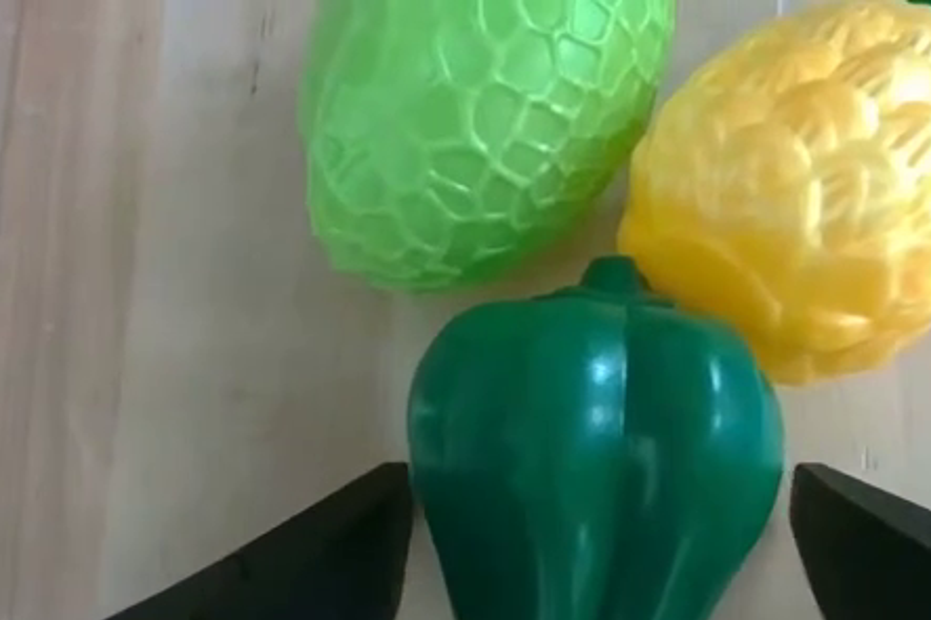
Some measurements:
- Given the wrist camera frame, should the end effector be moved up or down to point directly at the yellow pineapple at (818, 188)?
- Up, in the camera frame.
- State the lateral offset of the yellow pineapple at (818, 188) with respect to the gripper tips.
- Something like 1.8cm to the right.
- Please report the left/right offset of the dark green pepper at (597, 421) from the gripper.
- About 0.6cm to the left, I think.
- For alignment with the dark green pepper at (597, 421), how much vertical motion in the tool frame does the gripper need?
- Moving 2.6cm up aligns it.
